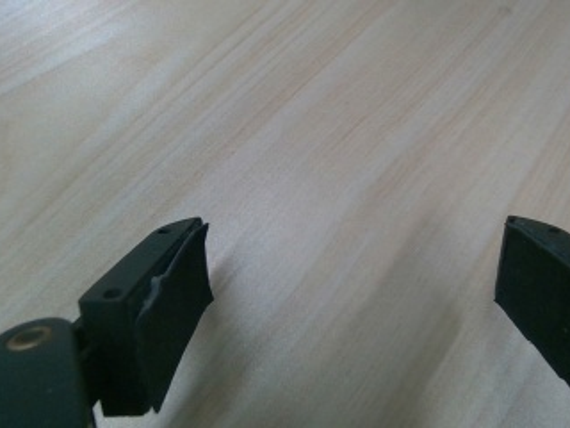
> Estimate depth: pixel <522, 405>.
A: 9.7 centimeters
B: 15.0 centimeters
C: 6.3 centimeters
A
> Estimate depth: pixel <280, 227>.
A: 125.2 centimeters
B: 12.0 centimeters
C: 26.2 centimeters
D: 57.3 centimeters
B
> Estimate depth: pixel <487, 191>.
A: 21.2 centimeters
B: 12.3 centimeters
B
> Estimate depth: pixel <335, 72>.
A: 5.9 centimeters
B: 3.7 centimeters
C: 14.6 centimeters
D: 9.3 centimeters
C
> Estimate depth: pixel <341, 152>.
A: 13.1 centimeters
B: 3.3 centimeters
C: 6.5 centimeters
A
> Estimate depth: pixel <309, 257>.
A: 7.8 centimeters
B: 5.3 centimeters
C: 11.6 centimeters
C
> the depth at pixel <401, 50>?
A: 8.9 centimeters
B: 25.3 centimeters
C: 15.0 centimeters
C
